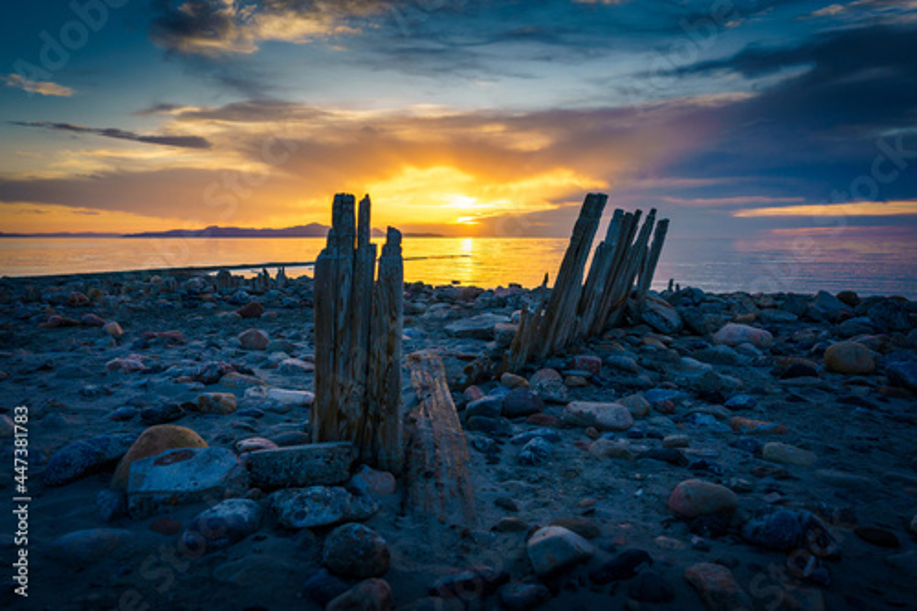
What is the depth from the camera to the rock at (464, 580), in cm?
212.3
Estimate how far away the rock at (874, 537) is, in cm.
234.2
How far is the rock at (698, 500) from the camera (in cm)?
265.2
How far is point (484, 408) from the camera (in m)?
4.37
